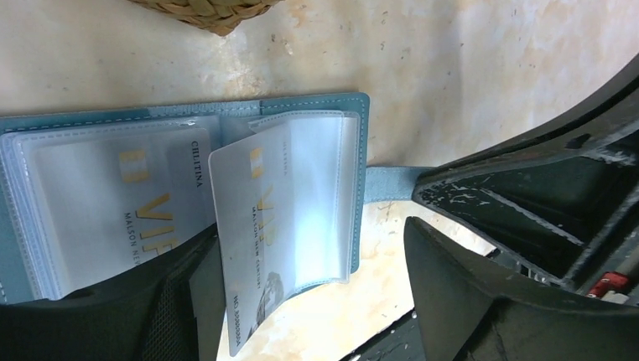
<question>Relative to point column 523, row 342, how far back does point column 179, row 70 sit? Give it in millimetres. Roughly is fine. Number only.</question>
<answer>77</answer>
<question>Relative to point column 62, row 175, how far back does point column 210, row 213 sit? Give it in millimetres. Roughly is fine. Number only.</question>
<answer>32</answer>
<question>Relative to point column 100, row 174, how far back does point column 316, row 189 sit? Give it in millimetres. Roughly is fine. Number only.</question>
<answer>52</answer>
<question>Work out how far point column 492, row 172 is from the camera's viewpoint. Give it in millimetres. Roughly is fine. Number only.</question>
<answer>167</answer>
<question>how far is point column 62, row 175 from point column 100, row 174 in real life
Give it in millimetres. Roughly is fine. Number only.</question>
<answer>11</answer>
